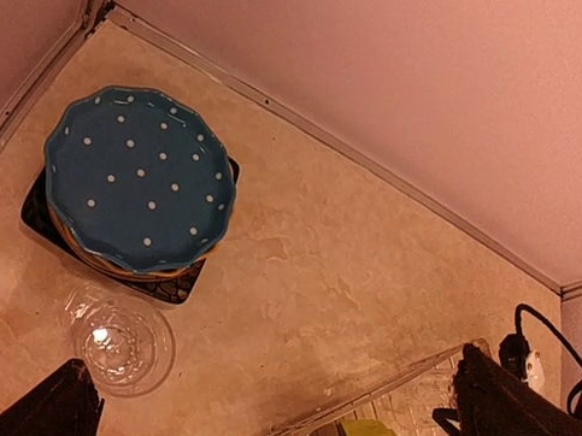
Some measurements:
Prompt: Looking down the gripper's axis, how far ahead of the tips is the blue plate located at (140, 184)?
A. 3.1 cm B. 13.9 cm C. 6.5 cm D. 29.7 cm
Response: D

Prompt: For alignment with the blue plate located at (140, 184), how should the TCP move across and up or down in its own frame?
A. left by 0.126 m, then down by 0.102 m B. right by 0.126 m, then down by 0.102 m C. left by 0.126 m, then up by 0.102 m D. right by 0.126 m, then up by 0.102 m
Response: A

